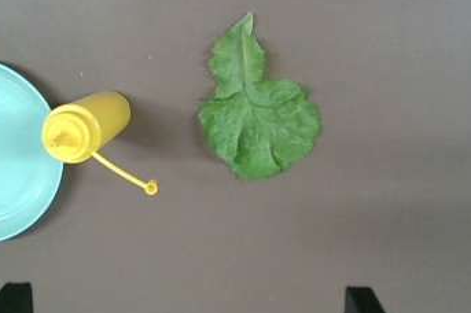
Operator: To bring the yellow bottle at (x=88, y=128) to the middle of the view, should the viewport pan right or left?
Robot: left
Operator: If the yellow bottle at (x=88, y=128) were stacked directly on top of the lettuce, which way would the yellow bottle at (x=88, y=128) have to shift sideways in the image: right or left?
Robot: right
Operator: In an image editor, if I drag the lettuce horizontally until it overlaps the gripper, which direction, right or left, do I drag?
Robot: left
